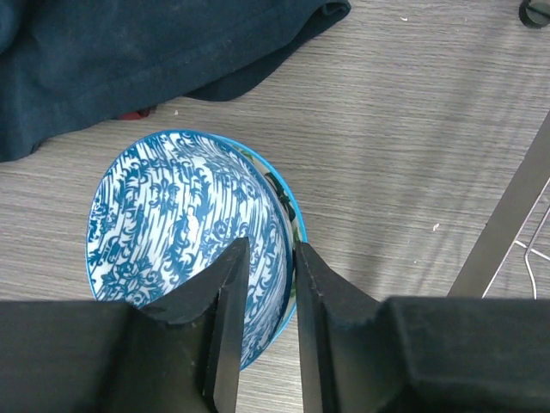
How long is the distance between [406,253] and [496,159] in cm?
8.8

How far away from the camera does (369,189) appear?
0.236 m

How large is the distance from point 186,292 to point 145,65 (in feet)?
0.587

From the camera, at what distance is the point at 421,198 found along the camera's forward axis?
23.4 centimetres

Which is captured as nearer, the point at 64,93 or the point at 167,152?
the point at 167,152

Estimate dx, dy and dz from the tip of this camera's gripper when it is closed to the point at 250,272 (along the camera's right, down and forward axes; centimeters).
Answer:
(-1.2, 2.0, 4.2)

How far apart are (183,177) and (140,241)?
0.046 m

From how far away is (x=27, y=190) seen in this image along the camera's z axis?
10.10 inches

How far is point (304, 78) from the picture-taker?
23.7cm

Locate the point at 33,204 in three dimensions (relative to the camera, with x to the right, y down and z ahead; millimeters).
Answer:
(-187, -3, 257)

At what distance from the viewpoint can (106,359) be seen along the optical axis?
3.1cm

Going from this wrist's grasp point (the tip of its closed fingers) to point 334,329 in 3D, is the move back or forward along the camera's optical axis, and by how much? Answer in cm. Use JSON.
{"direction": "back", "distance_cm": 9.9}

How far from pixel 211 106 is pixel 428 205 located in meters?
0.169

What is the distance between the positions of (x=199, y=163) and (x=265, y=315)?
0.284ft

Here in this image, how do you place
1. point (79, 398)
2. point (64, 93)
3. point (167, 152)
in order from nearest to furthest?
point (79, 398), point (167, 152), point (64, 93)

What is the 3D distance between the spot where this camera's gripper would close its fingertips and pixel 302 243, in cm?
1.9

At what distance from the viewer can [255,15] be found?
203mm

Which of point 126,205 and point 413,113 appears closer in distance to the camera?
point 126,205

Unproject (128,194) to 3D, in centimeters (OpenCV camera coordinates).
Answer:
(-8.0, -0.7, 18.3)

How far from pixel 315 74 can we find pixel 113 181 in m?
0.152

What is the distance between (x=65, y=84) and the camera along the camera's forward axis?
8.91 inches

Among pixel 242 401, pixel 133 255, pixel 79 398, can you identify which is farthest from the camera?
pixel 242 401

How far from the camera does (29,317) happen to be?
3.3 centimetres

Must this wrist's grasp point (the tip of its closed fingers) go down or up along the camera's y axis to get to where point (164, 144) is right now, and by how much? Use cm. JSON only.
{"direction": "up", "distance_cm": 4.8}

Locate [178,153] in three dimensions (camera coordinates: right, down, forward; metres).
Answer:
(-0.050, -0.028, 0.172)

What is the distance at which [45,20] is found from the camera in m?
0.218

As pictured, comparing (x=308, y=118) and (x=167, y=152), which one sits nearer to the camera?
(x=167, y=152)
